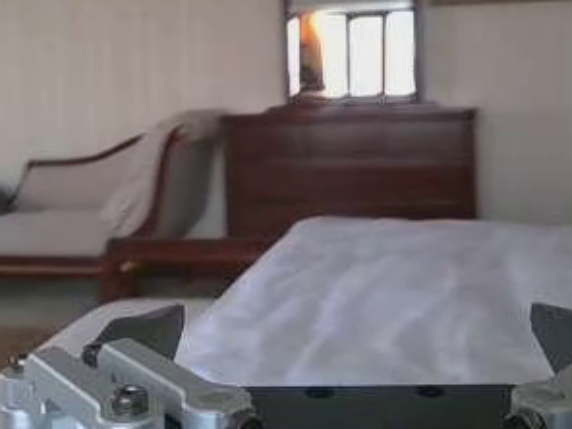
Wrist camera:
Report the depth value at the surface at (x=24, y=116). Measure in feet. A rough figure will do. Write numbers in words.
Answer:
fourteen feet
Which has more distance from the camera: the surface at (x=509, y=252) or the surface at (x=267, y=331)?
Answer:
the surface at (x=509, y=252)
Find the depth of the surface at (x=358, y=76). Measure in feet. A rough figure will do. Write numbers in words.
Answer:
twelve feet
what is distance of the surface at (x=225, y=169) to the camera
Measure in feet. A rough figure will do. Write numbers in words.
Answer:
twelve feet
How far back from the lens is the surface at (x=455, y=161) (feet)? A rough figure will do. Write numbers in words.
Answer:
eleven feet
